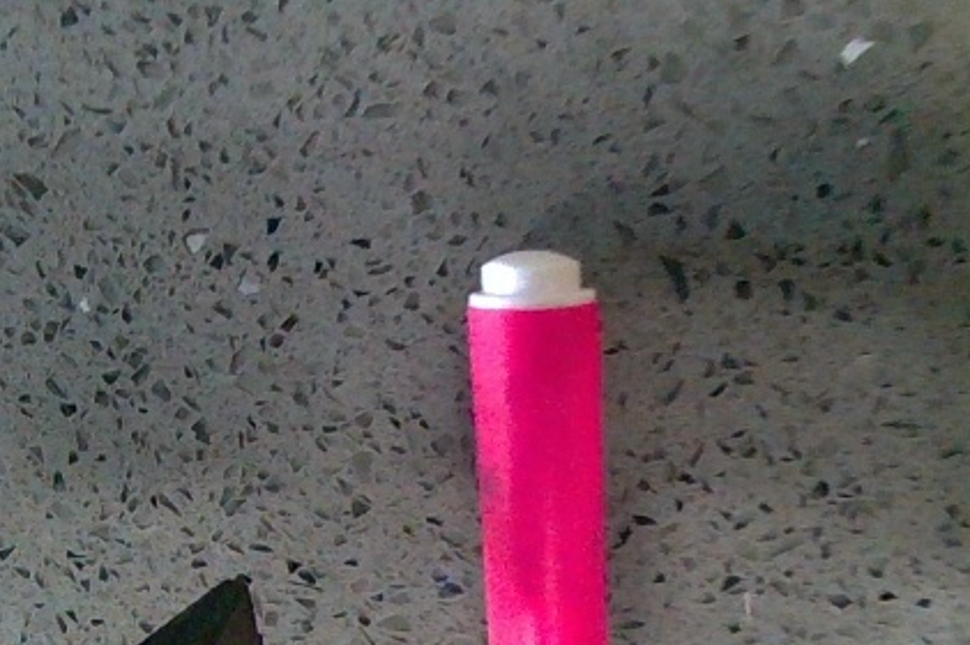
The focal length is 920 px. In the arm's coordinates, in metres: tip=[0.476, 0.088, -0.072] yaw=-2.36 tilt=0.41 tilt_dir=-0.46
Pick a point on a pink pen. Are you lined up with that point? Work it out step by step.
Pink pen: pixel (533, 314)
Where the gripper would land: (628, 551)
Error right in the image ~ -0.011 m
Error up in the image ~ 0.031 m
Image right, in the arm's axes = (cos(yaw), sin(yaw)) = (cos(-2.36), sin(-2.36)) = (-0.710, -0.704)
Image up, in the arm's axes = (-sin(yaw), cos(yaw)) = (0.704, -0.710)
Move = error right * image right + error up * image up = -0.011 * (-0.710, -0.704) + 0.031 * (0.704, -0.710) = (0.030, -0.014) m
Goal = tip + move = (0.476, 0.088) + (0.030, -0.014) = (0.506, 0.074) m
Distance to move = sqrt(0.030**2 + (-0.014)**2) = 0.033 m
Lined up (within 0.02 m)? 0.033 >= 0.02, so no
